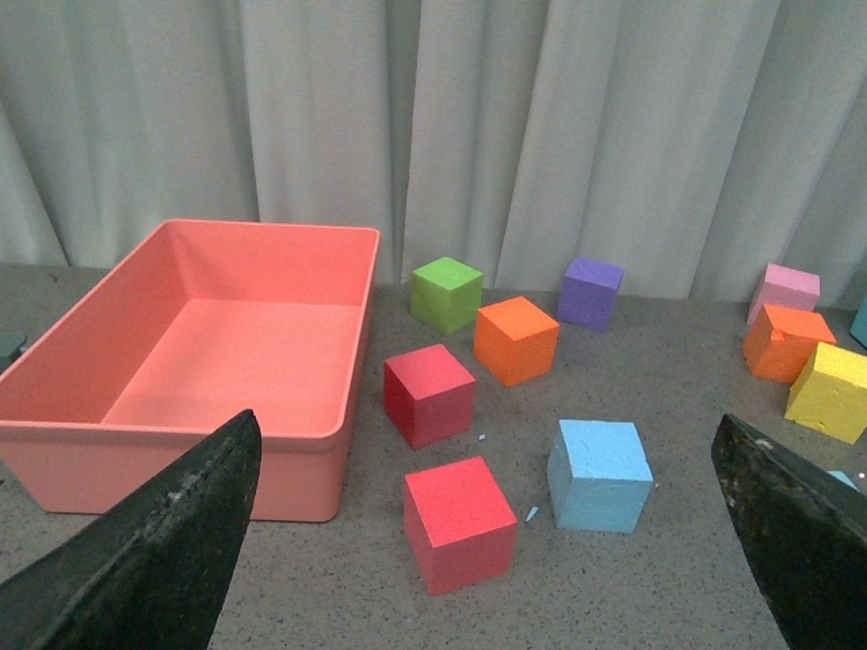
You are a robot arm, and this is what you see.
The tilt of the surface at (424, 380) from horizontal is 1 deg.
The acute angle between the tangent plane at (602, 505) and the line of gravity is 1 deg.
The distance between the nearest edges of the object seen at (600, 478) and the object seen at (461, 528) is 5.4 centimetres.
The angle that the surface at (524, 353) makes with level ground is 89 deg.
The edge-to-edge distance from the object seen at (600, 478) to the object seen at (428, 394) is 8.0 centimetres.
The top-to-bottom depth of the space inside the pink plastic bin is 10.1 centimetres.
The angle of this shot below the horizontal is 33 deg.
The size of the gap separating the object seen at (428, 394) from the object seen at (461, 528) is 7.4 centimetres.
